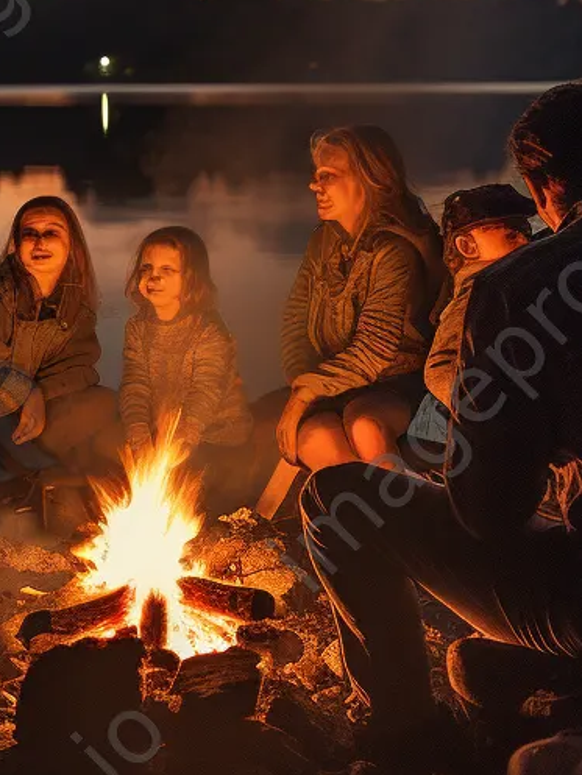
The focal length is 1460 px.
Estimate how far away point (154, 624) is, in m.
6.281
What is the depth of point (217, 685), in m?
5.133
